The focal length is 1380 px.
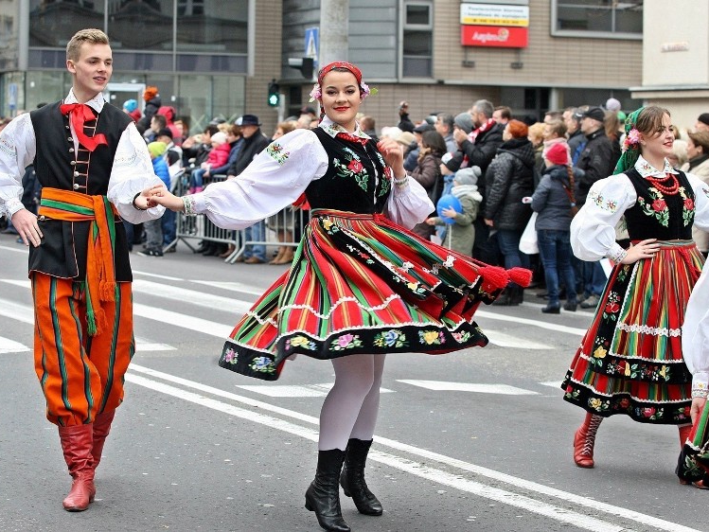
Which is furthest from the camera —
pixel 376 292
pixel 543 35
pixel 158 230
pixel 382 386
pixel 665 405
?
pixel 543 35

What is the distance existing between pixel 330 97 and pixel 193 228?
13959 mm

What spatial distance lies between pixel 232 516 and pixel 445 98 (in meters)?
30.4

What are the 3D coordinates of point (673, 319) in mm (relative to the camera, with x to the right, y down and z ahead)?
(1552, 260, 6711)

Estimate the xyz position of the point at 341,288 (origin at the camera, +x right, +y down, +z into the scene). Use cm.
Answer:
(-5, 9, 550)

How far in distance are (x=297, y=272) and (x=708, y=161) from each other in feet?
25.9

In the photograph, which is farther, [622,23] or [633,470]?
[622,23]

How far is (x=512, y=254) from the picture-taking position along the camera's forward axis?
13.9m

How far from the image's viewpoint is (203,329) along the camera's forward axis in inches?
460

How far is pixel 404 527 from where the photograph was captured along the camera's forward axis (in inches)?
223

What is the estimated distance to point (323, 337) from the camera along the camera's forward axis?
5.34 meters

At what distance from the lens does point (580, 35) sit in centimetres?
3620

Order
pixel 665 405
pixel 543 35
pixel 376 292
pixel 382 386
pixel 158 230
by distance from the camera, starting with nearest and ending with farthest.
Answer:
pixel 376 292 < pixel 665 405 < pixel 382 386 < pixel 158 230 < pixel 543 35

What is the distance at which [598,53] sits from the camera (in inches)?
1428

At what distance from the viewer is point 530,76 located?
35909mm

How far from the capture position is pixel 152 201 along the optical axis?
5.81 metres

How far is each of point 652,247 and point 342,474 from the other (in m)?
2.02

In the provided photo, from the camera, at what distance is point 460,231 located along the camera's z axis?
1409 cm

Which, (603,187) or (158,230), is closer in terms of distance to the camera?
(603,187)

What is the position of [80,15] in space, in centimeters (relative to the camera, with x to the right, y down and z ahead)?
(-730, -668, 3667)

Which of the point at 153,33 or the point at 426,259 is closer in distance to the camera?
the point at 426,259

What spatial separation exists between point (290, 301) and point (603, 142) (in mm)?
8714

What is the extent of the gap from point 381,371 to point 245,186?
1.00m
